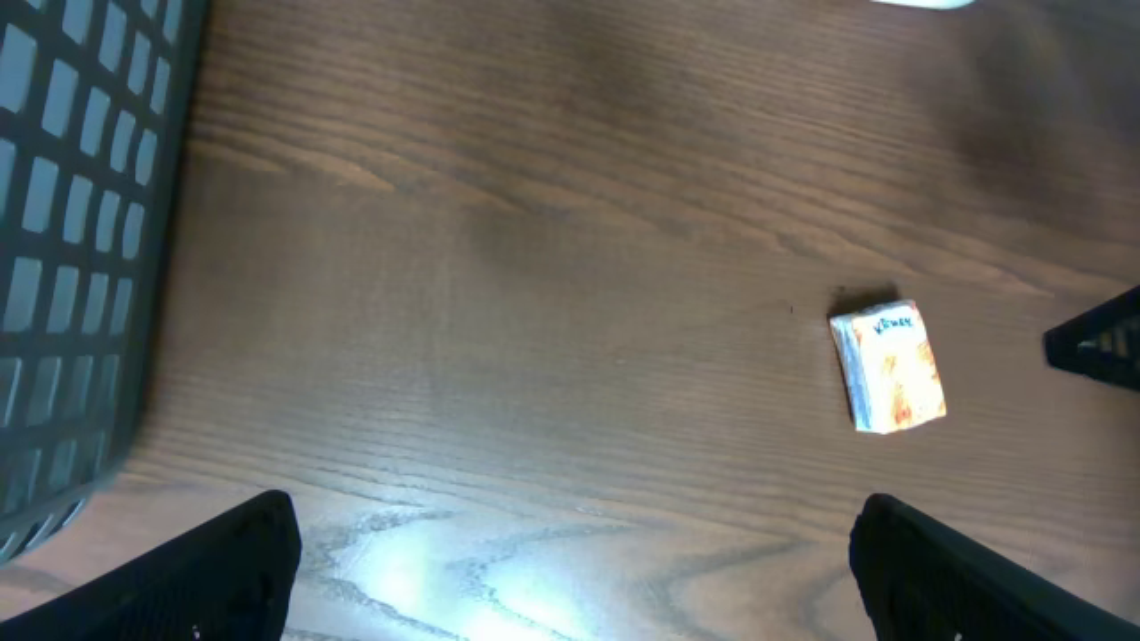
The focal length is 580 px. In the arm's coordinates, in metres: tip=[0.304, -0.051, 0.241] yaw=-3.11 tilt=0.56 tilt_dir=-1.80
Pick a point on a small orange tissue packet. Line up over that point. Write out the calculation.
Small orange tissue packet: pixel (880, 332)
Where the gripper would land: (504, 413)
Error right in the picture ≈ 0.222 m
Error up in the picture ≈ 0.049 m
Picture right, in the arm's axes = (cos(yaw), sin(yaw)) = (cos(-3.11), sin(-3.11)) = (-1.000, -0.032)
Picture up, in the arm's axes = (-sin(yaw), cos(yaw)) = (0.032, -1.000)
Move = error right × picture right + error up × picture up = 0.222 × (-1.000, -0.032) + 0.049 × (0.032, -1.000) = (-0.220, -0.056) m
New position = tip + move = (0.304, -0.051) + (-0.220, -0.056) = (0.084, -0.107) m
Distance to move = √((-0.220)² + (-0.056)²) = 0.227 m
Lined up already (within 0.02 m)? 0.227 ≥ 0.02, so no
